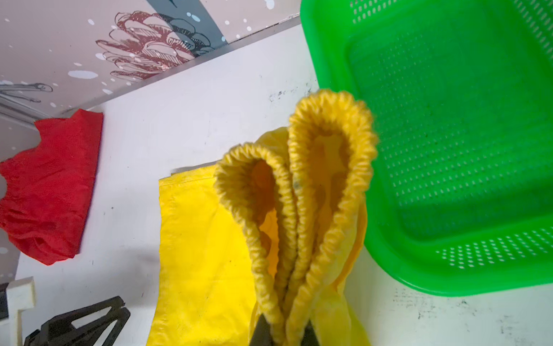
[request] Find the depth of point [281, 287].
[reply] Measured from the camera, point [281, 287] is 8.2 cm away.
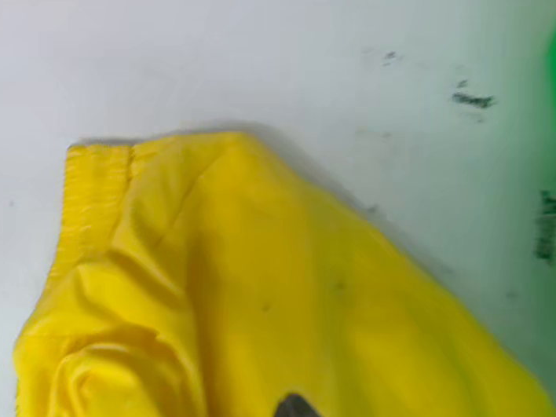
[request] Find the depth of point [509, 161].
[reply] Measured from the camera, point [509, 161] is 43.1 cm away.
